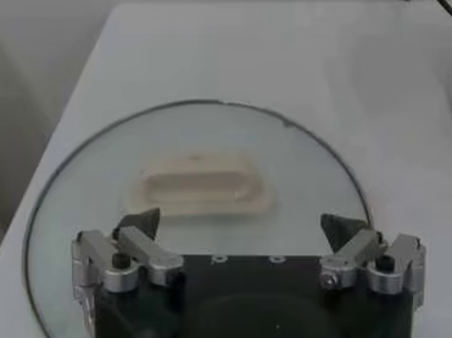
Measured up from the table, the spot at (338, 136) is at 0.0 in.
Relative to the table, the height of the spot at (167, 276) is 6.8 in.
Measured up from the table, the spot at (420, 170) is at 0.0 in.
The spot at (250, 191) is 1.5 in above the table.
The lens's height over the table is 11.6 in.
